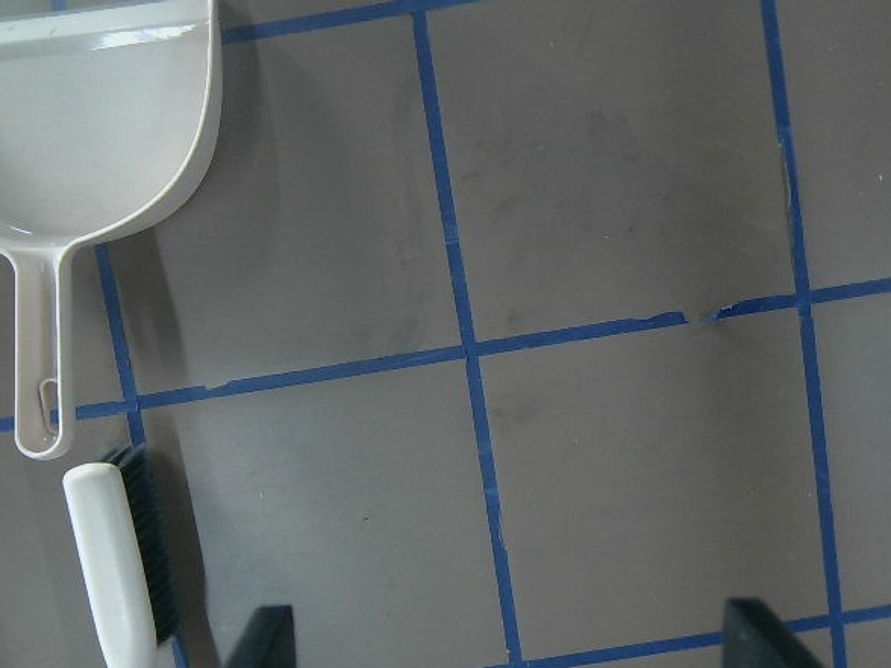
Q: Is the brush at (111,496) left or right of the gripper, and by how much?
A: 0.235 m to the left
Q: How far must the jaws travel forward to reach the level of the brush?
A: 0.291 m
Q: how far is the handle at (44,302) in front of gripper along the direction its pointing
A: 0.294 m
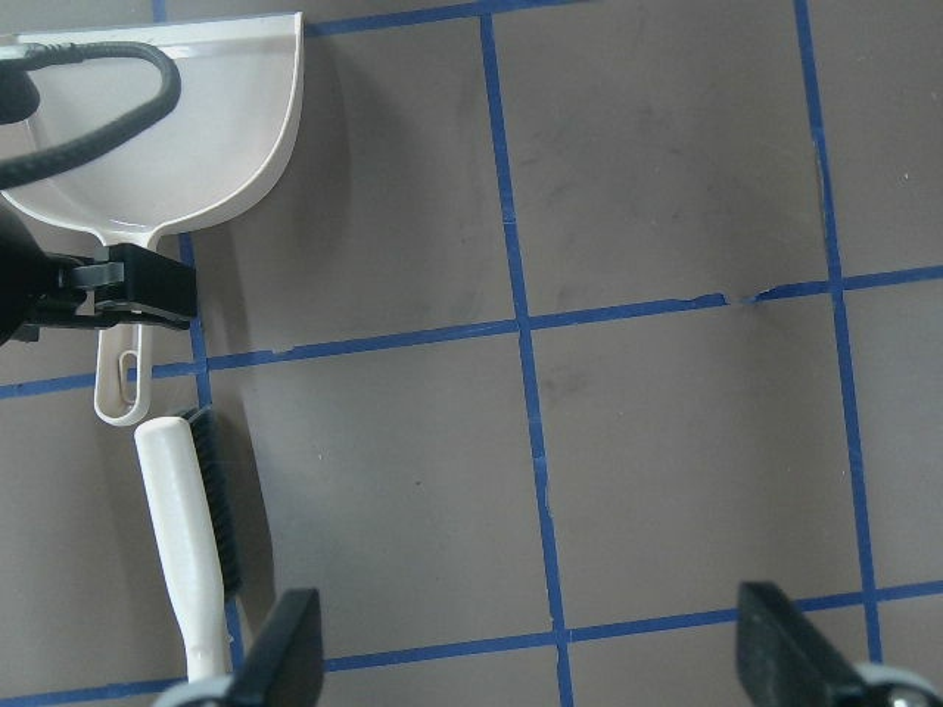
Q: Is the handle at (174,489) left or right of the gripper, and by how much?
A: 0.216 m to the left
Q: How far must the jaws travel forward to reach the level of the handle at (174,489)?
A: 0.297 m
